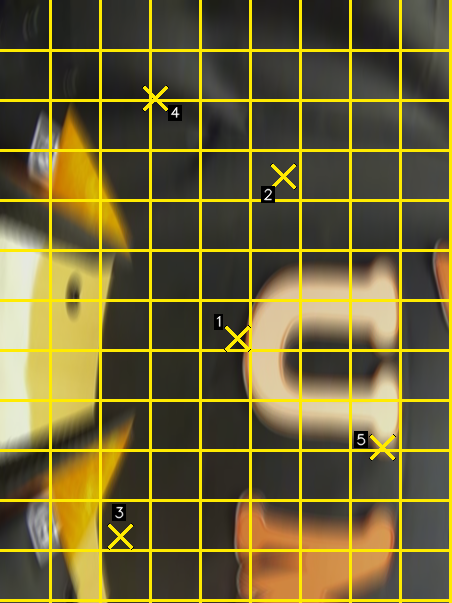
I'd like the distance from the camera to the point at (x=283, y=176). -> Estimated at 625 mm.
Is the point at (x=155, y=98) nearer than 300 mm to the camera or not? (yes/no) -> no
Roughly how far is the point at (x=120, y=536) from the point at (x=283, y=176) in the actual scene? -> That's roughly 864 mm.
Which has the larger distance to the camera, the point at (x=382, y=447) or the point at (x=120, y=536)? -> The point at (x=120, y=536) sits farther back.
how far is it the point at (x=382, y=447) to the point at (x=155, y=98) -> I'd say 859 mm.
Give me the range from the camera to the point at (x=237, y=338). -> Depth: 599 mm.
